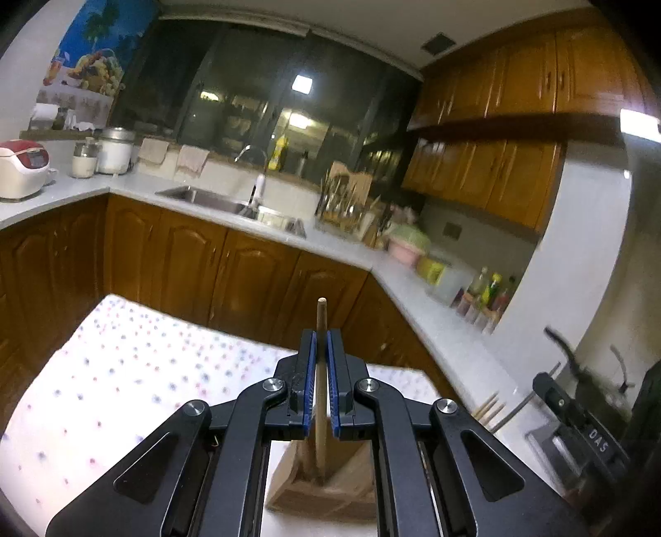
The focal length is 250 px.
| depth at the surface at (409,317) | 80.8cm. |
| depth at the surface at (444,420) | 6.4cm. |
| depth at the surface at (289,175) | 152.1cm. |
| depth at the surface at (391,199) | 181.8cm. |
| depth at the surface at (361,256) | 131.8cm. |
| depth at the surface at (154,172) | 135.6cm. |
